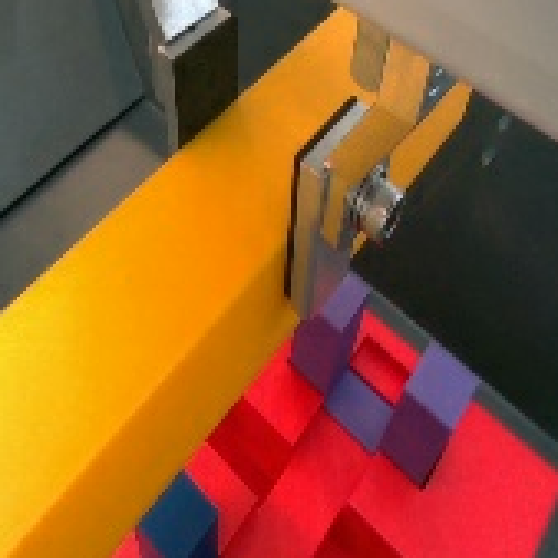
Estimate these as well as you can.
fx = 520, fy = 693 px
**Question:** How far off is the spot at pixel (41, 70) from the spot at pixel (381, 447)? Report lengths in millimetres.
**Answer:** 396 millimetres

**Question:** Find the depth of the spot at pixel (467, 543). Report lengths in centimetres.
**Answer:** 30 centimetres

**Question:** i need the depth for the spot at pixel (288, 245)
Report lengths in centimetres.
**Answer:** 13 centimetres

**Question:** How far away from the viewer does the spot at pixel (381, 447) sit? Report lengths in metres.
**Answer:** 0.32 metres

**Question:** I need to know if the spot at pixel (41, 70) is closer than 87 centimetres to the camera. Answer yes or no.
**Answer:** Yes

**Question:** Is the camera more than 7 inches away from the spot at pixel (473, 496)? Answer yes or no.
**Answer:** Yes

